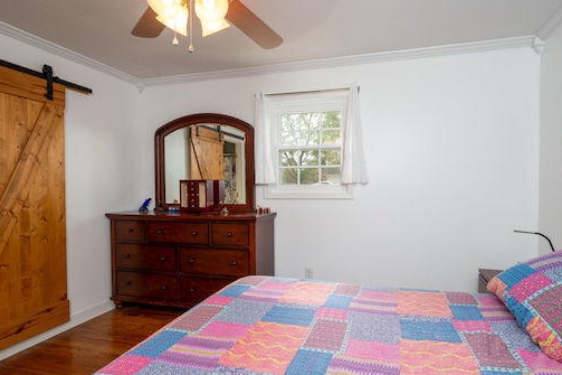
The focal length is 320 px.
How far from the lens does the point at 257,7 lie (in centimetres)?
216

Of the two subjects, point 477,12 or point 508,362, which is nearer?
point 508,362

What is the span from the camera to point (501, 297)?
1.32 meters

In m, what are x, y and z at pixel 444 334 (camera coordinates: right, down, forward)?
(0.62, 0.56, 1.14)

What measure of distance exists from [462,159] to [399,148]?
1.78 ft

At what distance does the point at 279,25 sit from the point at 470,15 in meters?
1.36

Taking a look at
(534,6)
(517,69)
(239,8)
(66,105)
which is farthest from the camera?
(66,105)

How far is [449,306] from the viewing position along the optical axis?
1408 millimetres

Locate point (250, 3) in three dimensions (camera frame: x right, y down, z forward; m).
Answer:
(-0.19, -1.19, 2.13)

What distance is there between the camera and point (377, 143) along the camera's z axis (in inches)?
114

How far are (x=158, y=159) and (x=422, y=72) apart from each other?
2.88 metres

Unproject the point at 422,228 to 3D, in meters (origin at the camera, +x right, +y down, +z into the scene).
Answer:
(1.30, 0.38, 2.77)

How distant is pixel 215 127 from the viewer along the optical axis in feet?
11.4

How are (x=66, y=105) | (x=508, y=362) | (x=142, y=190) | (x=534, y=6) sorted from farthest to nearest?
(x=142, y=190)
(x=66, y=105)
(x=534, y=6)
(x=508, y=362)

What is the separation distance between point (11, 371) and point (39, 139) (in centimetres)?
170

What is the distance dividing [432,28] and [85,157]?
10.6 feet

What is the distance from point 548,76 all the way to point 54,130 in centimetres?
403

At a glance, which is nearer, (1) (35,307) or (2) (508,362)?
(2) (508,362)

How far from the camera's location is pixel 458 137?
2675 millimetres

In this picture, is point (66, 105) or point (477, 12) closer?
point (477, 12)

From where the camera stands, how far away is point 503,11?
210cm

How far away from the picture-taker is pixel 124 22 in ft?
7.98

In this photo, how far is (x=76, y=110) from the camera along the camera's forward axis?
3.08 metres
